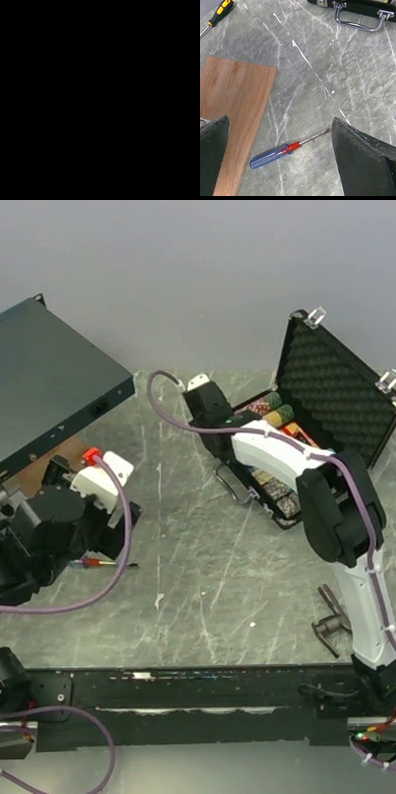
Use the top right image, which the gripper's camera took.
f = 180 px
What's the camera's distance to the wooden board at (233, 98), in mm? The wooden board at (233, 98) sits about 436 millimetres away.
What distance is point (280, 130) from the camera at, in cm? The depth is 40.2 centimetres.
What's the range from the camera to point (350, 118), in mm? About 376 millimetres.
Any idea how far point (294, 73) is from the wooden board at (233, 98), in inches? Roughly 6.5 inches in a straight line.
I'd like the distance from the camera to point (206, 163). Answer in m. Approximately 0.103 metres.
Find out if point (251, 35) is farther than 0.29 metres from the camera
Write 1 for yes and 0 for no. 1
